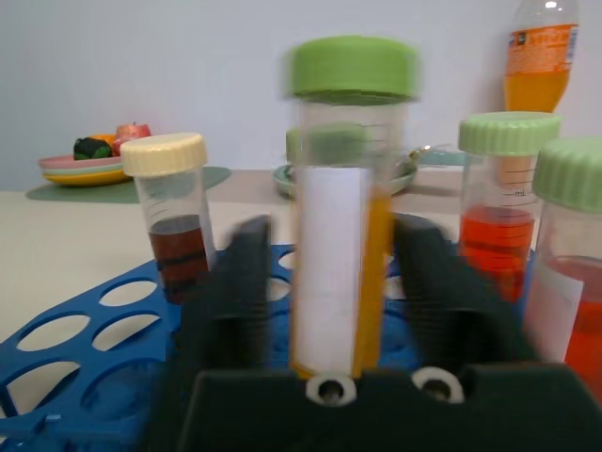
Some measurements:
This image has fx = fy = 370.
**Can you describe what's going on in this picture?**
A dark gripper is around a green-capped tube with a white label, with other capped tubes of colored liquid, a holed rack, plates and a bottle on a table.

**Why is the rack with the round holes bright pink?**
The rack with the round holes is actually blue, not pink.

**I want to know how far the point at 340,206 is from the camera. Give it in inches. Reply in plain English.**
I'd estimate 3.6 inches.

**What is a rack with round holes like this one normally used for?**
Holding tubes or vials upright

